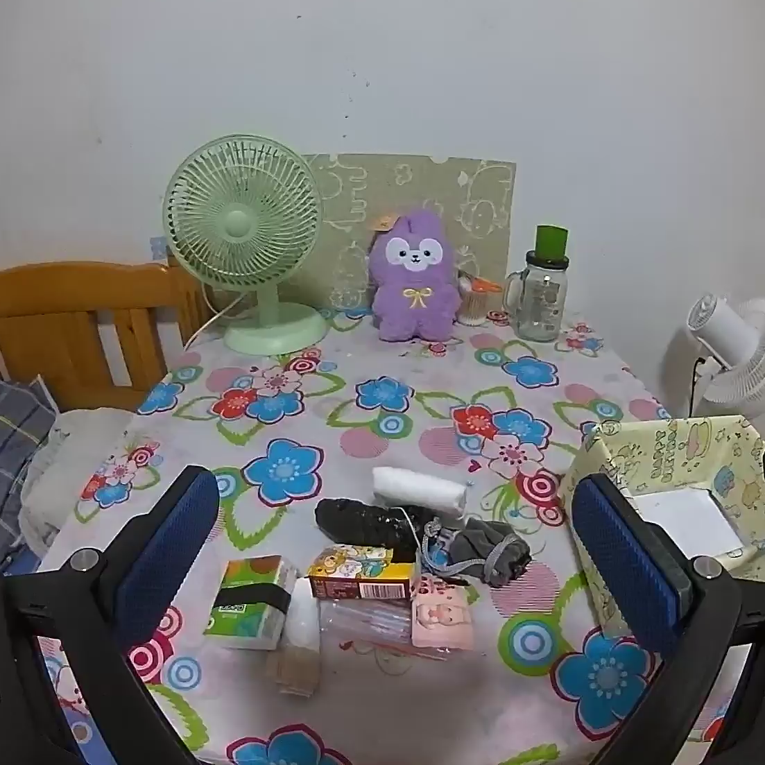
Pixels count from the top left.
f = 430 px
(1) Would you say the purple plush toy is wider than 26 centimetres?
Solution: no
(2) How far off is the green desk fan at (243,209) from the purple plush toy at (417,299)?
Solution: ~29.4 centimetres
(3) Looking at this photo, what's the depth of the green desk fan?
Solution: ~48.7 centimetres
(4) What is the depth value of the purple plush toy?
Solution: ~65.4 centimetres
